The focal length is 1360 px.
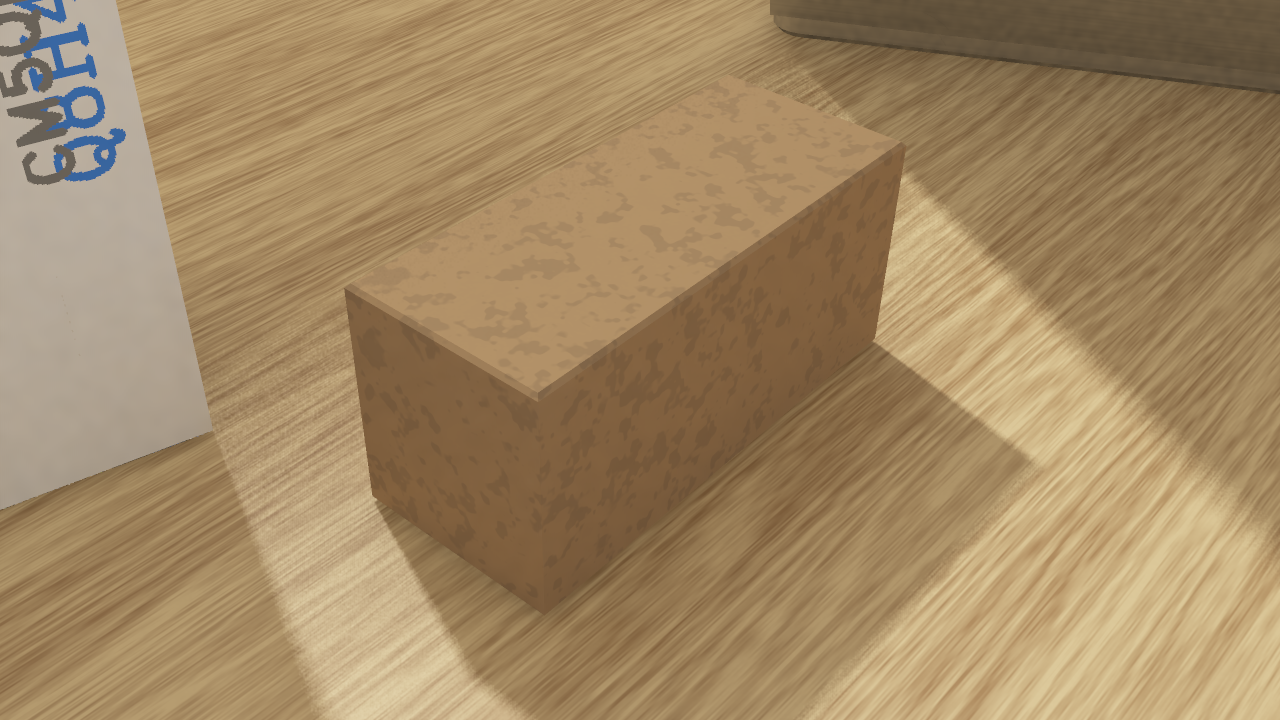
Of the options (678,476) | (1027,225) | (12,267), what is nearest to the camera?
(12,267)

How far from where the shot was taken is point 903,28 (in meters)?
0.384

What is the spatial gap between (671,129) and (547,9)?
0.550ft

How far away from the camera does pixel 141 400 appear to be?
242 mm

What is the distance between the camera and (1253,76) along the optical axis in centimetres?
37.1

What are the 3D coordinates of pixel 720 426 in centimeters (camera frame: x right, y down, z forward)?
(1.4, 1.2, 24.2)

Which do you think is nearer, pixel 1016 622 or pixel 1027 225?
pixel 1016 622

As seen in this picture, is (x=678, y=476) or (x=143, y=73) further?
(x=143, y=73)

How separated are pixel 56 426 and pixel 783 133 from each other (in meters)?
0.139

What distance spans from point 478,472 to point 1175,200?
7.91 inches

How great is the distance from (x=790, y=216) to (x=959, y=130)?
139mm

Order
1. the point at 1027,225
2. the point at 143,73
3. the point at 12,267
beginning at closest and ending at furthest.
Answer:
the point at 12,267
the point at 1027,225
the point at 143,73

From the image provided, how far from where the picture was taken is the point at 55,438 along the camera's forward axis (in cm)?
23.5

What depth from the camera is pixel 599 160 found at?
9.63 inches

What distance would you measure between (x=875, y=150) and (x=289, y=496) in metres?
0.123

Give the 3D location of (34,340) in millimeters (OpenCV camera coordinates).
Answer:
(-99, -3, 223)

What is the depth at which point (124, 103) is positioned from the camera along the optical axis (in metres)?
0.211

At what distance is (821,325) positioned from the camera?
25.8 cm

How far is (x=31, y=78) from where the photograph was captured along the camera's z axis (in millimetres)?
201

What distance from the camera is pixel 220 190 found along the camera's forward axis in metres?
0.322

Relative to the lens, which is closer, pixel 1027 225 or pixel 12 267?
pixel 12 267

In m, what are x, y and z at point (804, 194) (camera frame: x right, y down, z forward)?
(0.029, -0.029, 0.237)

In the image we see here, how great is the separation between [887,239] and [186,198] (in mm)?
164
